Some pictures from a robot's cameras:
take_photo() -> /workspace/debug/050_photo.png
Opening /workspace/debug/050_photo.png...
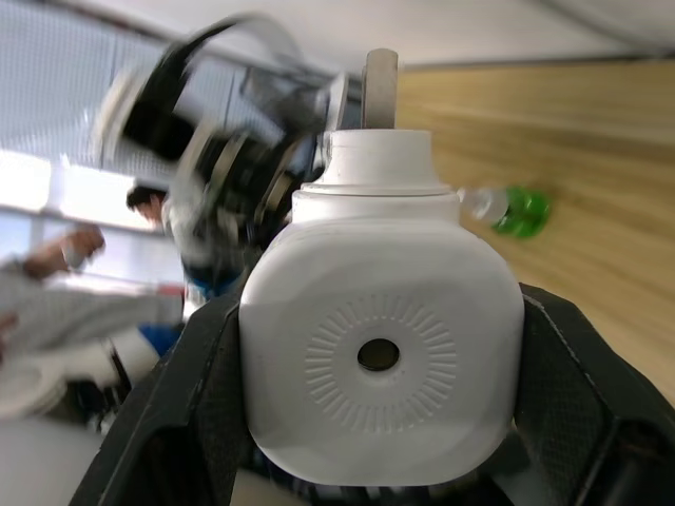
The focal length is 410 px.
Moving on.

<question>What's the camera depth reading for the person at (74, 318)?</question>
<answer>approx. 942 mm</answer>
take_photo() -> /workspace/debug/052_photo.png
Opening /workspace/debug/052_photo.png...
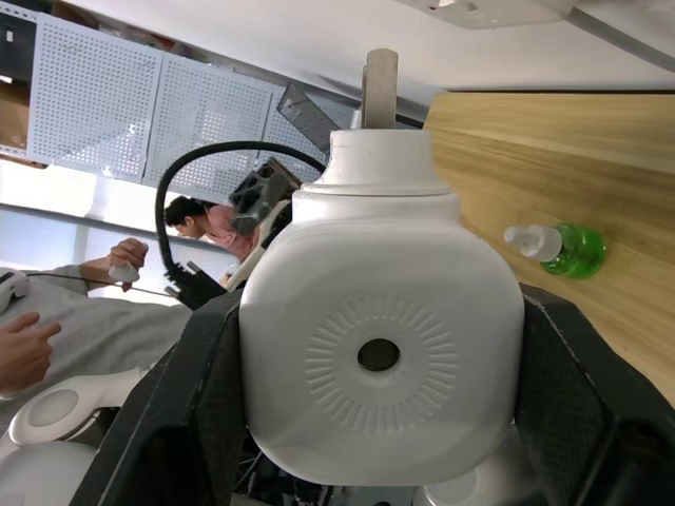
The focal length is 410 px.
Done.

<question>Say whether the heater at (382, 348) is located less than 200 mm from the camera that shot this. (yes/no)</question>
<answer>yes</answer>
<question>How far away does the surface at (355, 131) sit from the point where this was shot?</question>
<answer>approx. 82 mm</answer>
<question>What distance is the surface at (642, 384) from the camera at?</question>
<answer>approx. 61 mm</answer>
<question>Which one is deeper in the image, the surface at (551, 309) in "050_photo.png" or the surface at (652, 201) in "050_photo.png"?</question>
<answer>the surface at (652, 201) in "050_photo.png"</answer>
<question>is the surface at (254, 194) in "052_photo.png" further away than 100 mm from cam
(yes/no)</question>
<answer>yes</answer>
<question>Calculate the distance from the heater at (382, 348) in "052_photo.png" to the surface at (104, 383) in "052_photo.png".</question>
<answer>approx. 413 mm</answer>
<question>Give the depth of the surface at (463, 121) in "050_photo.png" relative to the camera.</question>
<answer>approx. 464 mm</answer>
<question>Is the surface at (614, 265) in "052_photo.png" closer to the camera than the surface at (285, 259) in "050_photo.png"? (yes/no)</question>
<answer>no</answer>
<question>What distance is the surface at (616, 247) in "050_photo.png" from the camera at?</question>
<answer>approx. 278 mm</answer>
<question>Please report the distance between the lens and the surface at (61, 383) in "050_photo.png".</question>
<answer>approx. 344 mm</answer>
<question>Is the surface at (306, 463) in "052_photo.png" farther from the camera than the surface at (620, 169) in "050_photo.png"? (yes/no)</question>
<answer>no</answer>
